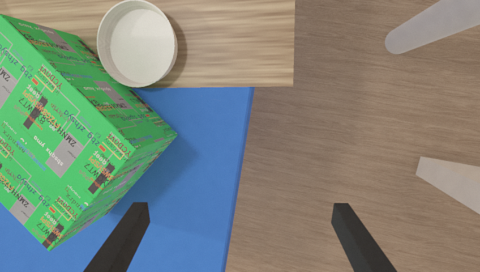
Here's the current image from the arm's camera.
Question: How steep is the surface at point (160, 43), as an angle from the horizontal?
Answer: Approx. 0°.

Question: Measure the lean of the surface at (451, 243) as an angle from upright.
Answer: Approx. 90°.

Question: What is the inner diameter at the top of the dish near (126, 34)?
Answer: Approx. 8.2 centimetres.

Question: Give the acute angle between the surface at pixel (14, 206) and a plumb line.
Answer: Approx. 90°.

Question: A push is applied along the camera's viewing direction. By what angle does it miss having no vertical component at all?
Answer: Approx. 77°.

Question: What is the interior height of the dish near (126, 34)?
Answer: Approx. 1.4 centimetres.

